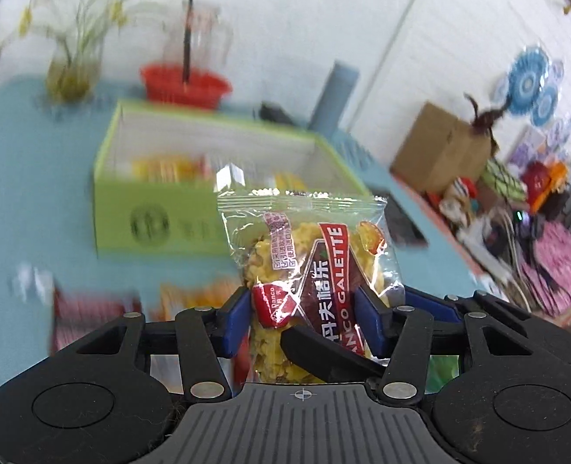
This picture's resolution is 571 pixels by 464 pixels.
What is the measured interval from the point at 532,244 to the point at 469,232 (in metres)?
0.338

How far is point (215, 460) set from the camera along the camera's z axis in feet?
0.144

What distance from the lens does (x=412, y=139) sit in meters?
0.929

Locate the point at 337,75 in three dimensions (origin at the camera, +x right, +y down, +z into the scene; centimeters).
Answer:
(10.1, -31.5, 60.0)

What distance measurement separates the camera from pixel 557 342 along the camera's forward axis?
12.4cm

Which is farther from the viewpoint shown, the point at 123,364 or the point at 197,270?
the point at 197,270

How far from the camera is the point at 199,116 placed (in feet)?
1.236

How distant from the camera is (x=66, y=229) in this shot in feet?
0.918

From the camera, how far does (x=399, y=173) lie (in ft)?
3.217

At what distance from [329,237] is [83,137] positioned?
429mm

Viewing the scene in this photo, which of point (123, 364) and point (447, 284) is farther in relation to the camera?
point (447, 284)

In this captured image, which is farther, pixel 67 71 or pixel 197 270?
pixel 67 71

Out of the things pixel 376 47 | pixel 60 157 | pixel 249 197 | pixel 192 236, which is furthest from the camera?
pixel 376 47

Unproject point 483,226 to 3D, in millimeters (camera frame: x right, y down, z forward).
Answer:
(528, -11, 762)

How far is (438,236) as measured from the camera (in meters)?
0.559

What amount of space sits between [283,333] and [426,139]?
3.000 feet

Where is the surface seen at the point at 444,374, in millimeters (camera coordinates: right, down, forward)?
(155, 144, 277)

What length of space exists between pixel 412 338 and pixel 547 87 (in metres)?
1.546

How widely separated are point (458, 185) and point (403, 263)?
0.609 metres

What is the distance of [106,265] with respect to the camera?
271 millimetres

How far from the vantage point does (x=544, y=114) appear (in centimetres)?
107.9

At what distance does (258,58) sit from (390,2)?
0.367 meters

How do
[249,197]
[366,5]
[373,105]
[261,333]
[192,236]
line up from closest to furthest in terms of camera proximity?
[261,333] → [249,197] → [192,236] → [366,5] → [373,105]
